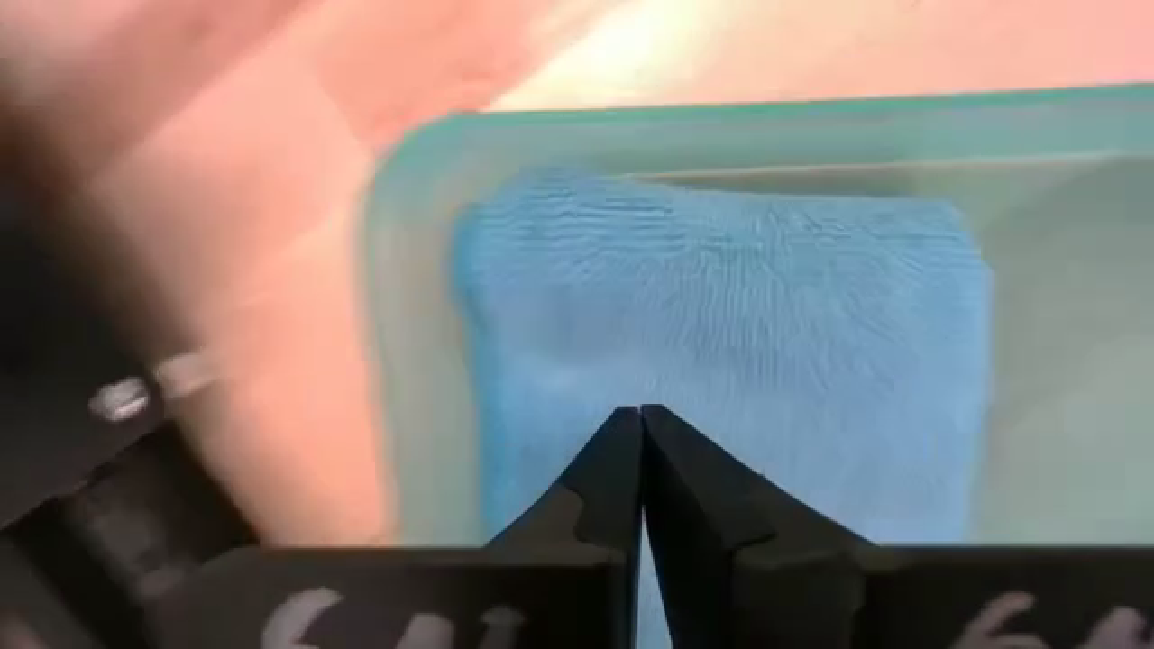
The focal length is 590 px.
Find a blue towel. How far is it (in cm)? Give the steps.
Location: (779, 314)
Endpoints: (472, 349), (989, 363)
Apparent size = sqrt((989 - 472)^2 + (363 - 349)^2) = 517 px
Physical size ≈ 12.9 cm
Distance from the camera = focal length * physical size / apparent size = 590 * 12.9 / 517 = 14.7 cm
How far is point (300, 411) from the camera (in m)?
0.173
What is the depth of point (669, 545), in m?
0.083
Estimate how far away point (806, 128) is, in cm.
13.9
